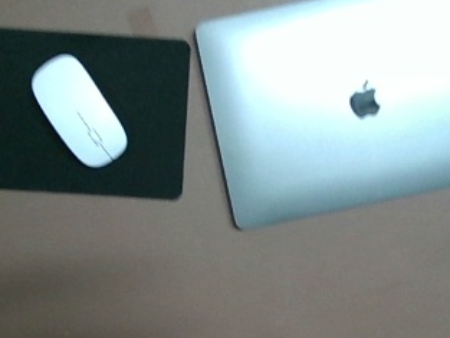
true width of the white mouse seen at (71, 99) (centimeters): 5.5
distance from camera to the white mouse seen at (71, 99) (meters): 0.543
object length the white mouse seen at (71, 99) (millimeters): 115
